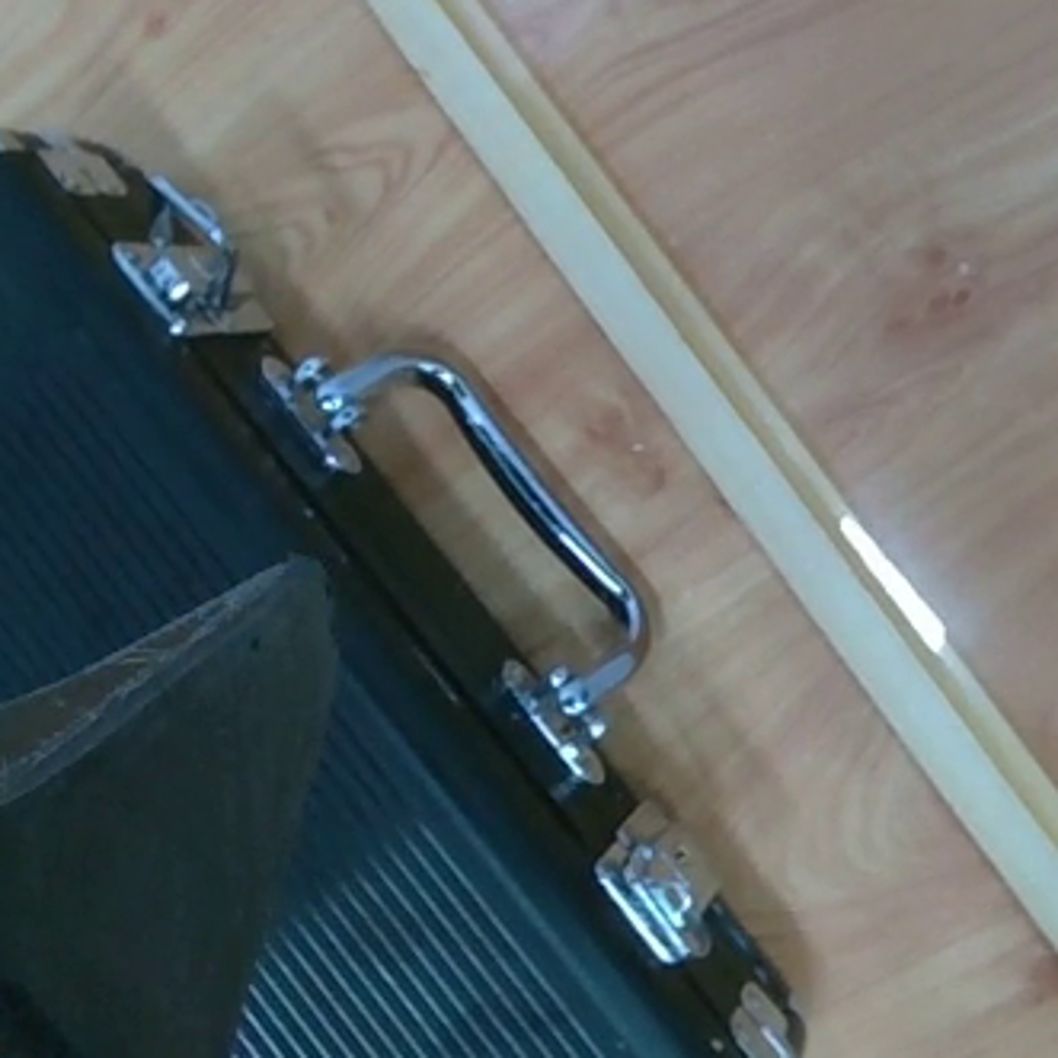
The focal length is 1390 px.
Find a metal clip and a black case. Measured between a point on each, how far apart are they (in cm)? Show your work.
Metal clip: pixel (653, 877), depth ≈ 30.6 cm
Black case: pixel (4, 455), depth ≈ 31.4 cm
Offset across the image ≈ 17.6 cm
Depth offset = 31.4 - 30.6 = 0.8 cm
Straight-line distance = sqrt(offset across the image^2 + depth offset^2) = sqrt(17.6^2 + 0.8^2) = 17.6 cm
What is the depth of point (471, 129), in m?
0.354
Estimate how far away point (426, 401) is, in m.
0.361
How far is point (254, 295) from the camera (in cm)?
35.4
